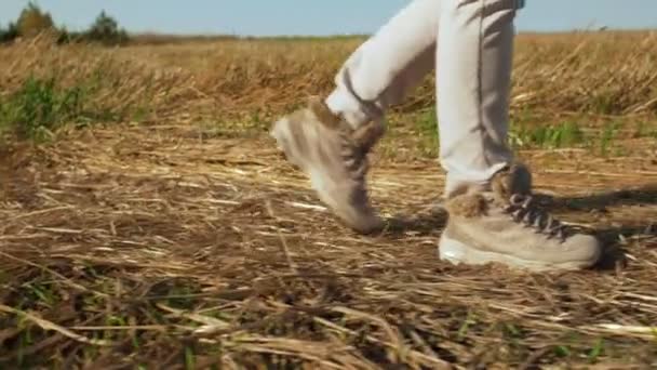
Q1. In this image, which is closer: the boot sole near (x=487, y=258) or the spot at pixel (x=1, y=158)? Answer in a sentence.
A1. In the comparison between the boot sole near (x=487, y=258) and the spot at pixel (x=1, y=158), the closer to the camera is the boot sole near (x=487, y=258).

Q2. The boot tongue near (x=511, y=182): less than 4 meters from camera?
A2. Yep.

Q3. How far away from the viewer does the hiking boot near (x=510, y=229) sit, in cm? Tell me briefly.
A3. The depth of the hiking boot near (x=510, y=229) is 307.4 centimeters.

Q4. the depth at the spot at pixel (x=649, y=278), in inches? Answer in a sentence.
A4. Along the camera's viewing axis, the spot at pixel (x=649, y=278) is 117.3 inches out.

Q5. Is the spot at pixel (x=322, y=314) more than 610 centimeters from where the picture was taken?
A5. Nope.

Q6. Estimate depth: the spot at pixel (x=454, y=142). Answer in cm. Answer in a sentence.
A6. In this image, the depth of the spot at pixel (x=454, y=142) is roughly 307.1 centimeters.

